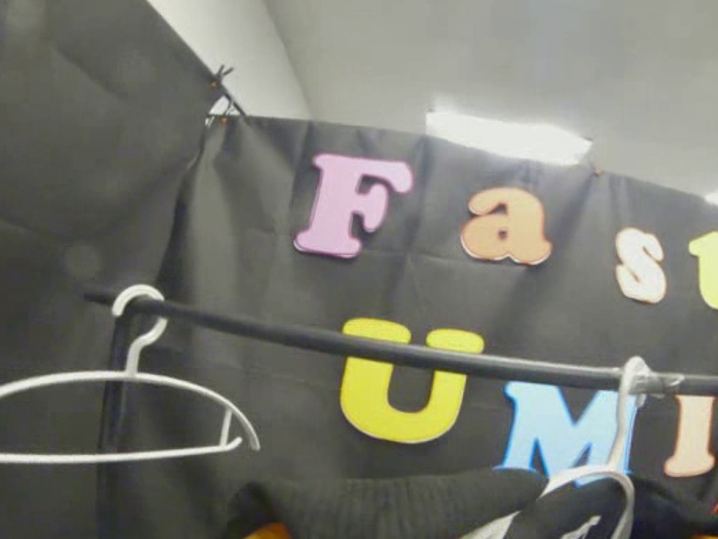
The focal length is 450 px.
Q: What's farther from the viewpoint: the black garment at (393, 517) or the black rail at (503, 364)? Answer in JSON.
A: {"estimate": "black rail"}
Q: Give me the depth of the surface at (327, 42). In centimetres, please. Answer in JSON.
A: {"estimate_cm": 243.5}
Q: I need to know which of the surface at (393, 177) and the surface at (171, 461) is farther from the camera. Answer in JSON.
A: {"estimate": "surface at (393, 177)"}
Q: depth of the surface at (681, 138)
In centimetres, please. Answer in JSON.
A: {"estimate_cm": 235.7}
Q: Estimate how far from the lens the surface at (239, 273) is. In centimetres, please. Answer in JSON.
A: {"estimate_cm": 114.8}
Q: How far does the camera sit from the surface at (208, 250), in centimetres? Answer in JSON.
A: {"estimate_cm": 113.8}
Q: Work out how far the surface at (316, 407) is from the camera's viewpoint. In centimetres, please. Answer in JSON.
A: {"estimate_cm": 98.7}
